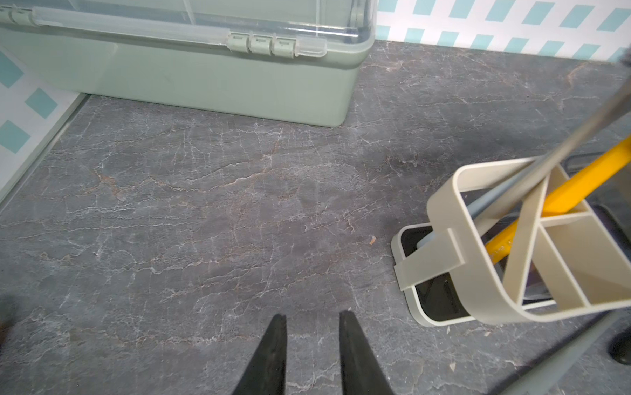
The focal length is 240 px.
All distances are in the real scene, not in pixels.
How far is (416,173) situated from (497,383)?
7.15 inches

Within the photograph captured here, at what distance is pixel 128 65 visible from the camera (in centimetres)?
24.4

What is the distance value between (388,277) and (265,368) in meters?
0.173

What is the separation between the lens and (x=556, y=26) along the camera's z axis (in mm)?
385

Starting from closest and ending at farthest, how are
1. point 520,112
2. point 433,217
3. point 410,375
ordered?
1. point 433,217
2. point 410,375
3. point 520,112

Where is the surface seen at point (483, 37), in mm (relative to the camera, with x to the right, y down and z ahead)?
(288, -258, 405)

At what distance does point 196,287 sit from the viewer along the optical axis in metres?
0.210

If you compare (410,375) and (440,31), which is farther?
(440,31)

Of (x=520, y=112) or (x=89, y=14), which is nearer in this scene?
(x=89, y=14)

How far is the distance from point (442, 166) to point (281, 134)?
19.4cm

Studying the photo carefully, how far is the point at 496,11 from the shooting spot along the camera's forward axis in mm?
375

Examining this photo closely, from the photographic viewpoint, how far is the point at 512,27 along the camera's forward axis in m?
0.391

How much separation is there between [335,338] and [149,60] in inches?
11.98

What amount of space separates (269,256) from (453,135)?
259 mm

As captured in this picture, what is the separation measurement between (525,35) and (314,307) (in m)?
0.531

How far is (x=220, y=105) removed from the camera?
11.10 inches

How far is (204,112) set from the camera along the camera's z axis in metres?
0.304

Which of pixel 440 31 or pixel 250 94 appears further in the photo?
pixel 440 31

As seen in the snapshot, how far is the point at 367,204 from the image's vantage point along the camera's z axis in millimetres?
251

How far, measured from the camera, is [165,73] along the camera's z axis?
248 millimetres

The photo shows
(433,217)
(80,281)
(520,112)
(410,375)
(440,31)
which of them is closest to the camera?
(433,217)

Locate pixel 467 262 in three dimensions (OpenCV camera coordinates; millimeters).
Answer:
(80, 32, 127)

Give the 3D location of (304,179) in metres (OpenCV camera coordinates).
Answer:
(-0.012, -0.019, 0.262)
